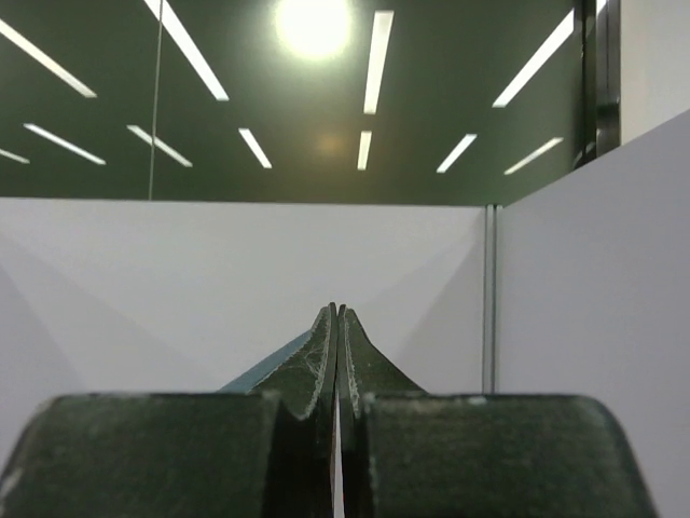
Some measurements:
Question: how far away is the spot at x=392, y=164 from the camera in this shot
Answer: ~107.0 cm

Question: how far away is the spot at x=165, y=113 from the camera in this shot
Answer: ~107.0 cm

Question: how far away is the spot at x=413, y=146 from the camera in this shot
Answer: ~107.0 cm

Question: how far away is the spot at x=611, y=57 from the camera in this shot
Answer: ~105.1 cm

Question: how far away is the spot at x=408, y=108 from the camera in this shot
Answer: ~106.8 cm

